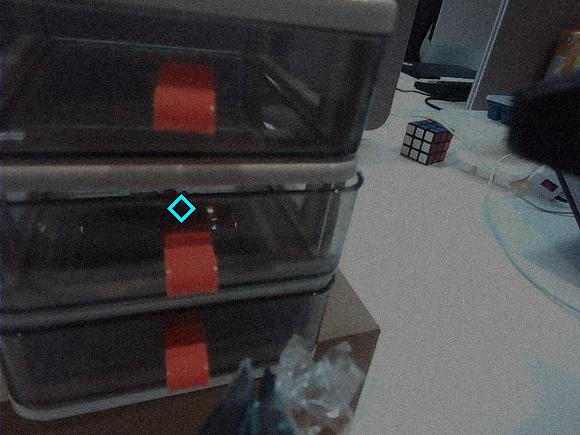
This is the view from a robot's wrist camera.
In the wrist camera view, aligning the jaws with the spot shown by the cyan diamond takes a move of 3.2 centimetres to the left and 1.3 centimetres up.
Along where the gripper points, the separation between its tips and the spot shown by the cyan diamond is 6.2 centimetres.
